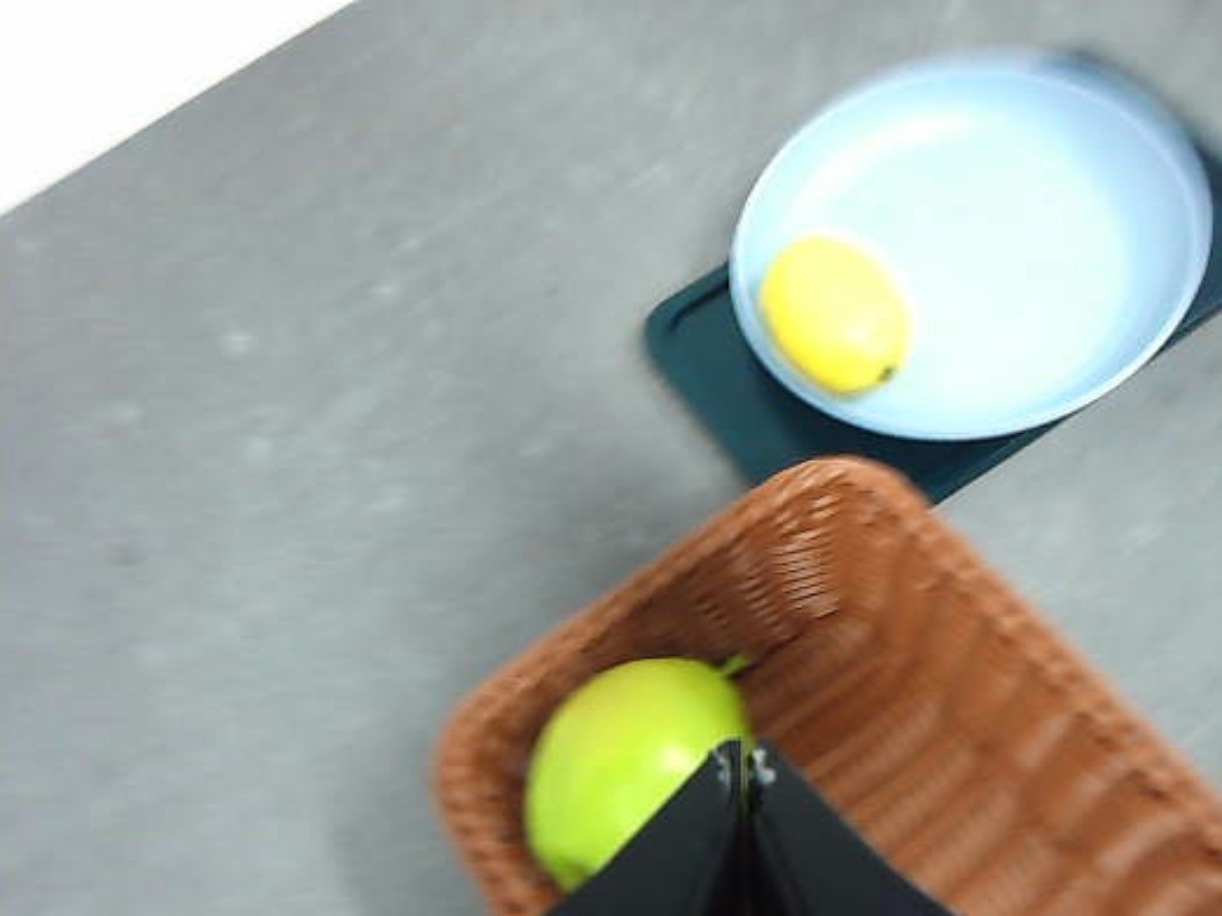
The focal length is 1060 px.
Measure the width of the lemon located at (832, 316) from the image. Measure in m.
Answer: Roughly 0.071 metres.
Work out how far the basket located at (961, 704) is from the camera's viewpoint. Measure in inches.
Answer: Roughly 15.6 inches from the viewpoint.
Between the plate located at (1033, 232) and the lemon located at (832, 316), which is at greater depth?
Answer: The plate is more distant.
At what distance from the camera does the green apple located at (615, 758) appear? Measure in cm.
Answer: Approximately 33.3 centimetres.
